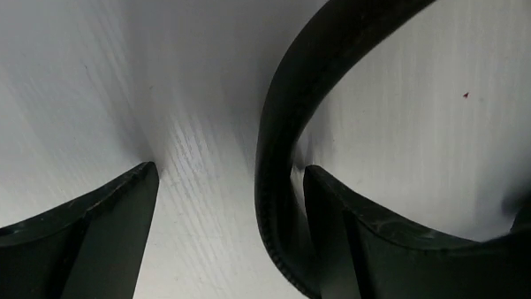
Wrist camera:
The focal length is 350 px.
- Give me the range from the camera to the curved headband near (319, 67). Measure in centimeters. Roughly is fine. Answer "null" if you can't see it.
= 9
